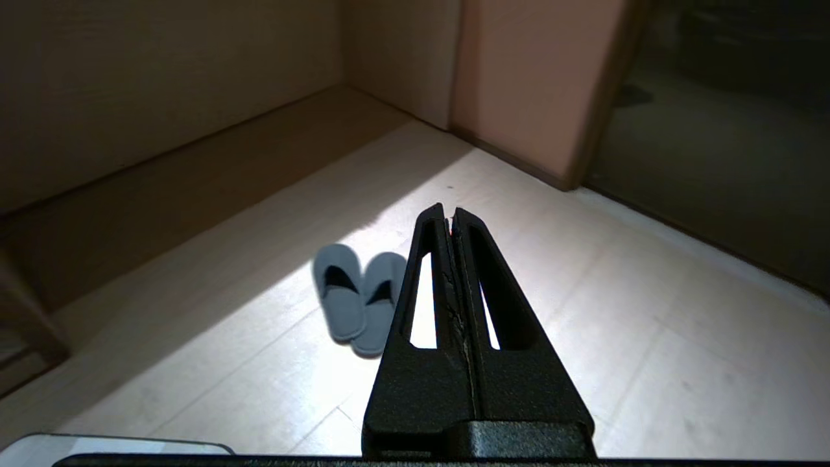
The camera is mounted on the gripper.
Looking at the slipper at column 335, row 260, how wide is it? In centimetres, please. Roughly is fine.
Just about 9 cm.

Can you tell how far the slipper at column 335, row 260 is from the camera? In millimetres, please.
Estimated at 1010 mm.

